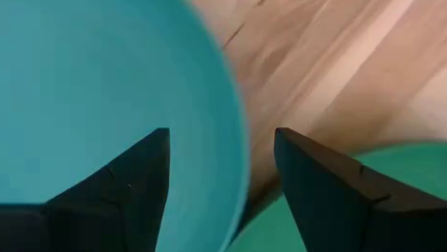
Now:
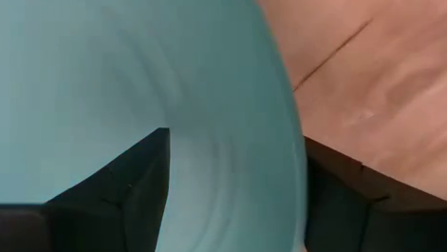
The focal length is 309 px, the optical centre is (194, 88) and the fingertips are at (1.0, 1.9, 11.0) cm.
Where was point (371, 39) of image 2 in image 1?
[247, 33]
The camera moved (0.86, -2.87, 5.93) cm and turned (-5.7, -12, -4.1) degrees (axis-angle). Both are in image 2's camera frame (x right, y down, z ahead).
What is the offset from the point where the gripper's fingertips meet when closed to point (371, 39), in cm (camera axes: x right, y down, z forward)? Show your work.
Same point in image 1: (247, 33)
Lens distortion: small
Without the rotation = (247, 33) rotated by (5.7, 12, 4.1) degrees = (325, 3)
Parallax in x = 325 − 371 = -46 px
Pixels from centre = 325 − 194 = 131 px
Depth = (focal length × move right − pixels from centre × move ahead) ÷ parallax = (309 × 0.86 − 131 × 5.93) ÷ (-46) = (265.74 − 776.83) ÷ (-46) = -511.09 ÷ (-46) = 11.1 cm
Right of the camera = (x − centre x) × depth ÷ focal length = (371 − 194) × 11.1 ÷ 309 = 6.4 cm
Down from the camera = (y − centre y) × depth ÷ focal length = (39 − 88) × 11.1 ÷ 309 = -1.8 cm
From the fingertips = (right, down, depth) − fingertips = (6.4, -1.8, 11.1) − (1.0, 1.9, 11.0) = (5.4, -3.7, 0.1) cm
Is that point where the fingertips would close? no
